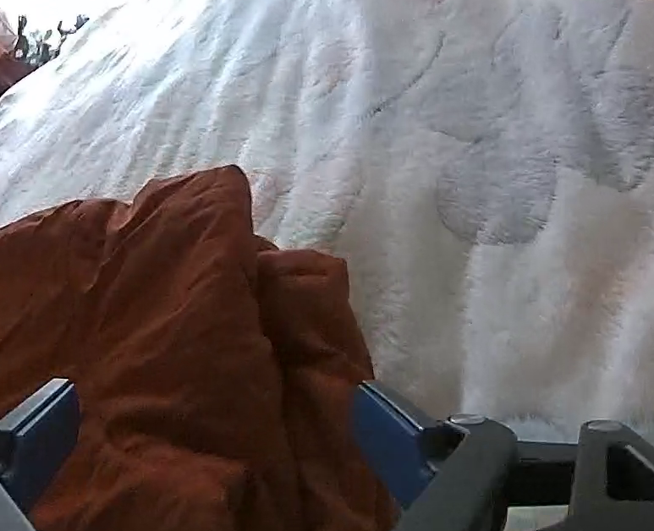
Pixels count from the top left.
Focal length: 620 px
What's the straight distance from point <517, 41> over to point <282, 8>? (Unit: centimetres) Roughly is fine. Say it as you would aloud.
thirty-six centimetres
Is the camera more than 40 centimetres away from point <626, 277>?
no
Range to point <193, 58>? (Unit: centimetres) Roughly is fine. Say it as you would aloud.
seventy-one centimetres
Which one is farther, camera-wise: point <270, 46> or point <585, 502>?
point <270, 46>
